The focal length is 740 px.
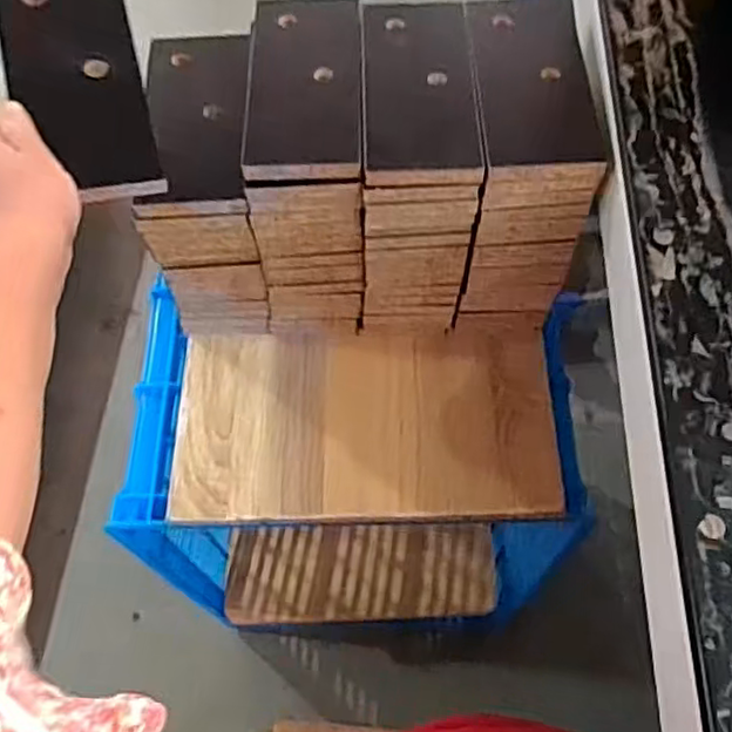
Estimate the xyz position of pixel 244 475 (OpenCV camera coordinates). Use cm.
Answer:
(-11.4, 10.5, 70.2)

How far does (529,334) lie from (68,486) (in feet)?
3.367

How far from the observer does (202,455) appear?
712 mm

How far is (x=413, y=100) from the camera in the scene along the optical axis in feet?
1.940

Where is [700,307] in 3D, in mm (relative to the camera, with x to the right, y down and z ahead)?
(216, -37, 471)

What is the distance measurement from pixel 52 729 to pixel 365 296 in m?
0.515

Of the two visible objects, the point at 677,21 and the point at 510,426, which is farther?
the point at 510,426

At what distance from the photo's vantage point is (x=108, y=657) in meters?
1.297

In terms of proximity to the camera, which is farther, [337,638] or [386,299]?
[337,638]

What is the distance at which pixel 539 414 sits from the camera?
71.3 centimetres

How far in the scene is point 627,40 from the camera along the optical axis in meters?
0.594

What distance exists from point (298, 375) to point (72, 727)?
20.88 inches

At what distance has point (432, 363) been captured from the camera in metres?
0.751

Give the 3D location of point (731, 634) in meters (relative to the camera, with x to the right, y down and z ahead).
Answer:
(0.190, 0.140, 0.376)

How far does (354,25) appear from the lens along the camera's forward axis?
25.13 inches

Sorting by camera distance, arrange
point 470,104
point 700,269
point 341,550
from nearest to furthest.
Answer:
point 700,269
point 470,104
point 341,550

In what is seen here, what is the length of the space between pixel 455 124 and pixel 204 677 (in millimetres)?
1147

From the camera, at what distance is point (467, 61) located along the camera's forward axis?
0.611 meters

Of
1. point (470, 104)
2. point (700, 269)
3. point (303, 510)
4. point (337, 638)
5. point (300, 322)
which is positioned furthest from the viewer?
point (337, 638)

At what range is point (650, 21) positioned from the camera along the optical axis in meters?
0.605

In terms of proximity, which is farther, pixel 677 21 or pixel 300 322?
pixel 300 322

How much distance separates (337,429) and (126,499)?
0.212 metres

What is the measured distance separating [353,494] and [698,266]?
366mm
